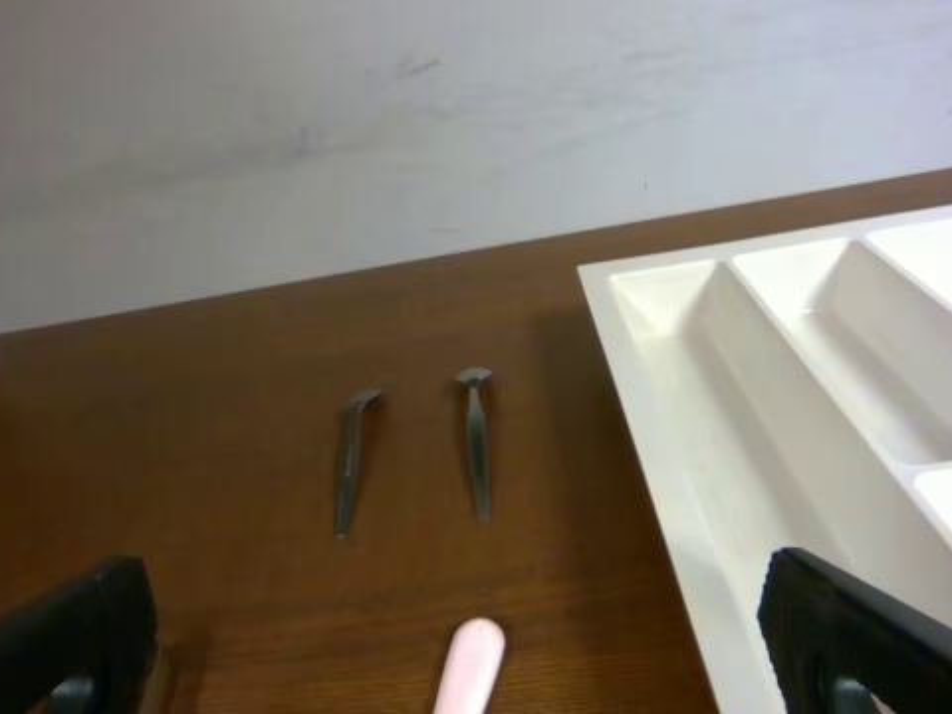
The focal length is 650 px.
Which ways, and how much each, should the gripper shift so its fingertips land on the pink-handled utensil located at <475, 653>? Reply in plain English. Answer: 0.5cm right, 14.6cm down and 10.8cm forward to reach the pink-handled utensil located at <475, 653>.
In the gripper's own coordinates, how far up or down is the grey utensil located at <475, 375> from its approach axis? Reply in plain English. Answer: The up/down offset of the grey utensil located at <475, 375> from the tool axis, in the tool frame, is 12.8cm down.
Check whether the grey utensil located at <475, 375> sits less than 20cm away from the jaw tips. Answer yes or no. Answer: no
